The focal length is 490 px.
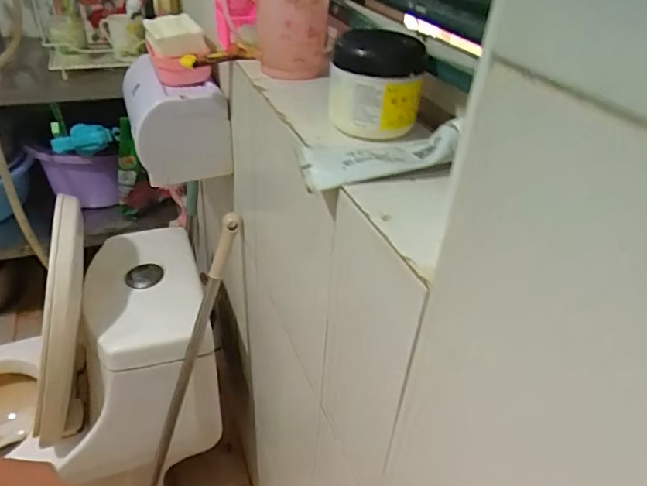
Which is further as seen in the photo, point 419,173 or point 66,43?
point 66,43

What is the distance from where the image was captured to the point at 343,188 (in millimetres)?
360

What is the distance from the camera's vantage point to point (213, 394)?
851 mm

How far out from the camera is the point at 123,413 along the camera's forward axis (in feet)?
2.630

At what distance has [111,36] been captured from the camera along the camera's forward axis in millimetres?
1140

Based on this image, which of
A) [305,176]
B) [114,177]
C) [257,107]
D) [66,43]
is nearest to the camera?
[305,176]

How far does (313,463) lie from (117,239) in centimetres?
60.5

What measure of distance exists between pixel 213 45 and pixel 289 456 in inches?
31.82

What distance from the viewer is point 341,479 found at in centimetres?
100.2

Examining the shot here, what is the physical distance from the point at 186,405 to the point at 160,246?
298mm

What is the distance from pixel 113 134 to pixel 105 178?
16.8 cm

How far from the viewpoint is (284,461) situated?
1.024m

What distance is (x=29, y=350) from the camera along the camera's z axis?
3.282 feet

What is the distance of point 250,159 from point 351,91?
1.213 ft

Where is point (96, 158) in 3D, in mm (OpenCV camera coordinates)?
(-575, -215, 1230)

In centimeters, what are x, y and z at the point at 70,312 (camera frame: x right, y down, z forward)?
(-38.1, 10.4, 73.1)

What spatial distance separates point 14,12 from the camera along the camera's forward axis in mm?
1291

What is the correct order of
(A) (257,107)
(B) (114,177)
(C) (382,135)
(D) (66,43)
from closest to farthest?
(C) (382,135)
(A) (257,107)
(D) (66,43)
(B) (114,177)

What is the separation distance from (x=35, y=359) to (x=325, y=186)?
915 millimetres

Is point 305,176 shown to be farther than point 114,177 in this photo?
No

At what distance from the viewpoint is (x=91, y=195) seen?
1345mm

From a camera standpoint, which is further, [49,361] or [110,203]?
[110,203]

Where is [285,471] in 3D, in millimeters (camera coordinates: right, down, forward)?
(-79, 483, 1025)
